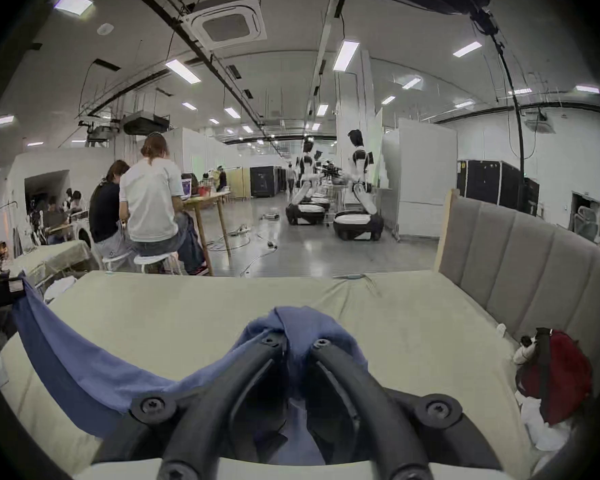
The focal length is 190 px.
Estimate how far from the lens the spot at pixel (x=465, y=278) is. Answer in a sentence.
Answer: The distance between the lens and the spot at pixel (x=465, y=278) is 0.55 m.
depth of the spot at pixel (x=200, y=170)
Answer in a sentence.
Answer: The distance from the camera to the spot at pixel (x=200, y=170) is 5.96 m.
What's the as-the-crow-flies distance from the spot at pixel (x=200, y=170) to the spot at pixel (x=465, y=278)? Reply in plain English.
Answer: Straight-line distance, the spot at pixel (x=200, y=170) to the spot at pixel (x=465, y=278): 7.29 m.
What's the distance to the spot at pixel (x=204, y=195) from the camera position? Answer in a sentence.
Answer: From where the picture was taken, the spot at pixel (x=204, y=195) is about 1.53 m away.
Estimate the camera's range to the spot at pixel (x=364, y=127). Answer in a sentence.
Answer: The depth of the spot at pixel (x=364, y=127) is 4.67 m.
What's the length of the vector from the spot at pixel (x=360, y=319) to the spot at pixel (x=364, y=127)? Answer in a sentence.
Answer: As the crow flies, the spot at pixel (x=360, y=319) to the spot at pixel (x=364, y=127) is 5.62 m.
Please verify whether the lens is less than 0.3 m from the spot at pixel (x=360, y=319).
Answer: No.
For this image, determine the depth of the spot at pixel (x=380, y=217). Answer in a sentence.
Answer: The camera sees the spot at pixel (x=380, y=217) at a depth of 2.48 m.
